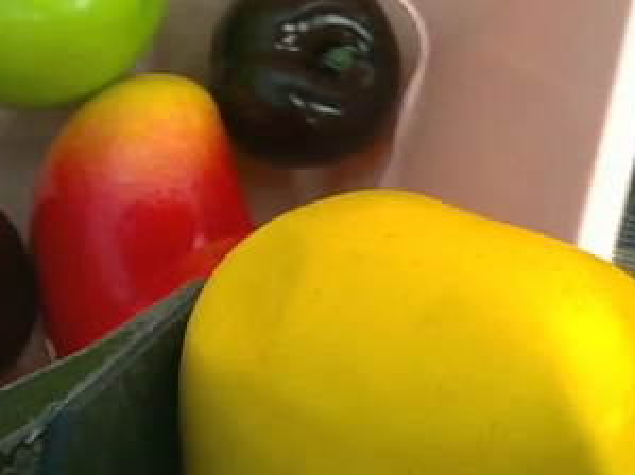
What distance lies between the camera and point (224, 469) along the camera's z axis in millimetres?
103

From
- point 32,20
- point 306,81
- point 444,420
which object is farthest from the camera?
point 306,81

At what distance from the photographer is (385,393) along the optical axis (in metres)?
0.094

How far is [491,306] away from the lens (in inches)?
3.78

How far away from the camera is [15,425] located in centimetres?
9.2

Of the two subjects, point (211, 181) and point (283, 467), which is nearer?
point (283, 467)

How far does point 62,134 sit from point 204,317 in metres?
0.145

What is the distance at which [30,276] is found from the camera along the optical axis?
0.237 metres

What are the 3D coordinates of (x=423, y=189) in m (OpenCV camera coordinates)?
(0.035, -0.015, 0.267)

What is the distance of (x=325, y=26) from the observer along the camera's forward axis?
0.842 ft

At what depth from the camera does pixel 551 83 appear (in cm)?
21.6

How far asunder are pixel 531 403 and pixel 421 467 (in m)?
0.014

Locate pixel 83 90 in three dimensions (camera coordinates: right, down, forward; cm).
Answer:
(-6.5, -4.2, 24.5)

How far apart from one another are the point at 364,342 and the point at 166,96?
0.519 ft

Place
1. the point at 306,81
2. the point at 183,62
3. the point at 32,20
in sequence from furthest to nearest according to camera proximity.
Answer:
the point at 183,62 > the point at 306,81 > the point at 32,20

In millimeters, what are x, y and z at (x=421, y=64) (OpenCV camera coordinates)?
(36, -60, 286)

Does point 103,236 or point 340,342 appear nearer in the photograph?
point 340,342

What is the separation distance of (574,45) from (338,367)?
0.147 meters

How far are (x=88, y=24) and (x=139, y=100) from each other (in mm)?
24

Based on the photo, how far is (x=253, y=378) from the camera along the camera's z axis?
100mm

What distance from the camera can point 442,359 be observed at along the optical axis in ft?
0.308

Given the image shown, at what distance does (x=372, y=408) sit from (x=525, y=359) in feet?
0.059
